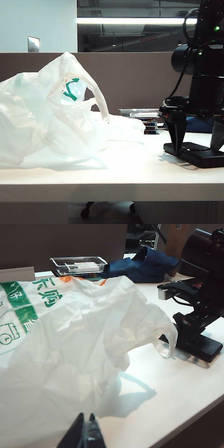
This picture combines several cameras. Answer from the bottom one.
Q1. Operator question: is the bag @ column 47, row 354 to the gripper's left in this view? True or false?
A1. true

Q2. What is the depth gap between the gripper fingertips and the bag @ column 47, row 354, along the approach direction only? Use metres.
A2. 0.120

